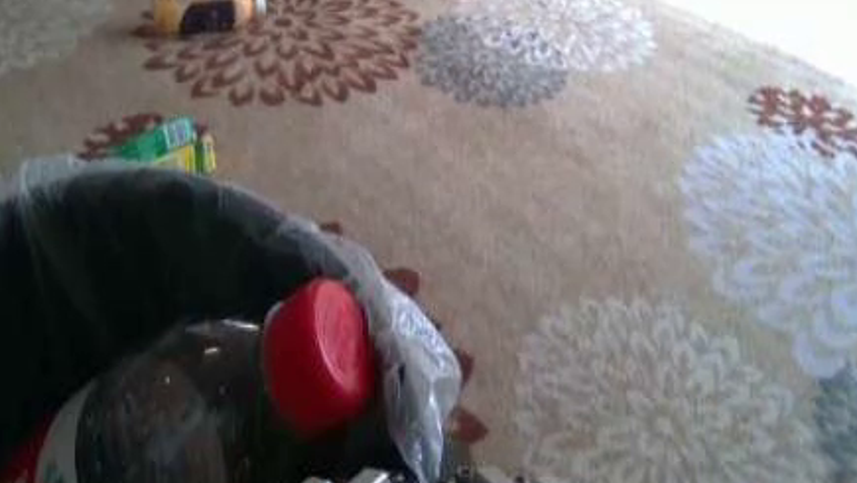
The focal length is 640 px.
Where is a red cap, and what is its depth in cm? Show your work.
Location: (320, 349)
Endpoints: (266, 380), (366, 333)
Span in pixels = sqrt((366 - 266)^2 + (380 - 333)^2) = 110 px
Real span: about 2.9 cm
Distance = focal length * real span / span in pixels = 640 * 2.9 / 110 = 16.9 cm
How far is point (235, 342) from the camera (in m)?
0.194
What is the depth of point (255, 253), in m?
0.215
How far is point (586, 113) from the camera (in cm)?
113.7
